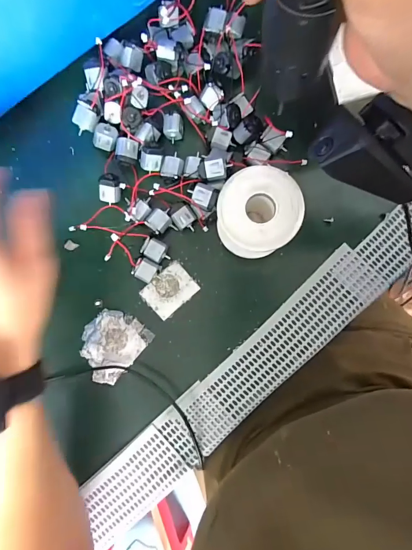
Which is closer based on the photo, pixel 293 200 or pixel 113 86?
pixel 293 200

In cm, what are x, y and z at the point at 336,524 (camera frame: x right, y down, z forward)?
(6.5, 12.4, 17.1)

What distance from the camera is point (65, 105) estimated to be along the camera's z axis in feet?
1.069

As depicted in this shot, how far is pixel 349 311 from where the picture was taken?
308 millimetres

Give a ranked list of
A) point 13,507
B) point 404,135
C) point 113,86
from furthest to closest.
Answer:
point 113,86
point 13,507
point 404,135

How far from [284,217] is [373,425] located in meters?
0.147

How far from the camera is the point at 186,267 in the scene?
0.321 meters

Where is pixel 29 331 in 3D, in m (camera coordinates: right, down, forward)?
(-0.115, 0.037, 0.223)

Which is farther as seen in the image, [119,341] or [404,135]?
[119,341]

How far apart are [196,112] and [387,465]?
11.50 inches

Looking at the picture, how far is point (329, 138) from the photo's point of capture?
17.9cm

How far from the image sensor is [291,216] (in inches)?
9.99

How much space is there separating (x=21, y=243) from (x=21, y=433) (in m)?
0.131

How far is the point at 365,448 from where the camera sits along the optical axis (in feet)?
0.637

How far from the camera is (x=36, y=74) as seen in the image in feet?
0.963

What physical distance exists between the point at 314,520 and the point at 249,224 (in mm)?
184

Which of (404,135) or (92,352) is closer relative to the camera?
(404,135)

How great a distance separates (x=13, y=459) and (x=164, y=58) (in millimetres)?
327

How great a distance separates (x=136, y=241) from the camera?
1.008 ft

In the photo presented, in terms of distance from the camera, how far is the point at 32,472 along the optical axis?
23.9 centimetres

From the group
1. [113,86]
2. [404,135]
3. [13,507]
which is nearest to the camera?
[404,135]

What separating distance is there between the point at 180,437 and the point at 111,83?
1.038ft

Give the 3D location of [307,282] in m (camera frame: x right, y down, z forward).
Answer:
(0.093, 0.007, 0.314)
